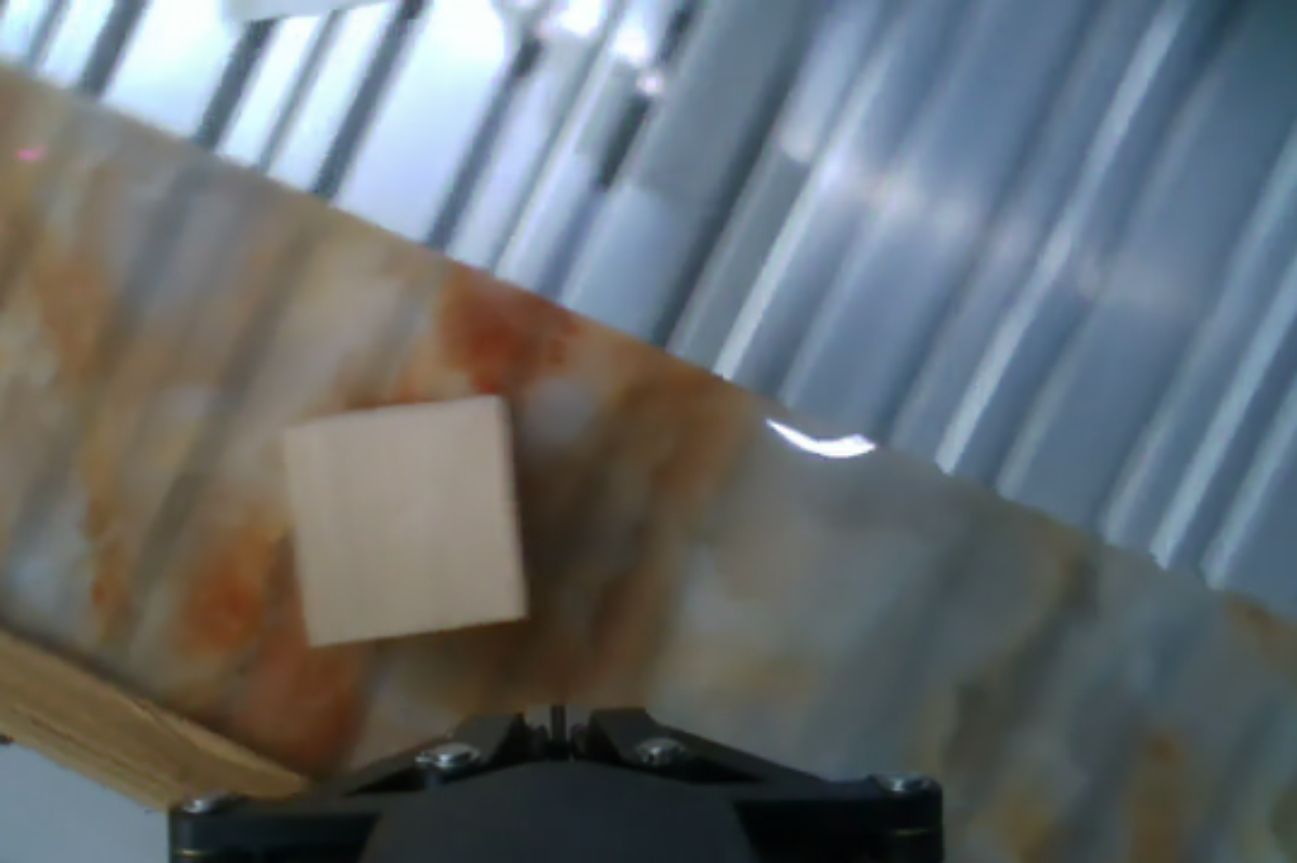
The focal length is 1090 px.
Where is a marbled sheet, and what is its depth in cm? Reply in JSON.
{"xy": [835, 601], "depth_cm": 35.9}
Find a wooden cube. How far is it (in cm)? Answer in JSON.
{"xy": [408, 521], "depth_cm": 29.3}
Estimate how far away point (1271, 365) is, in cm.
36.3
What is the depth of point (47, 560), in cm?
35.0
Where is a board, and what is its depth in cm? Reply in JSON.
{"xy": [15, 688], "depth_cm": 34.2}
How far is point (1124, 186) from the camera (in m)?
0.359
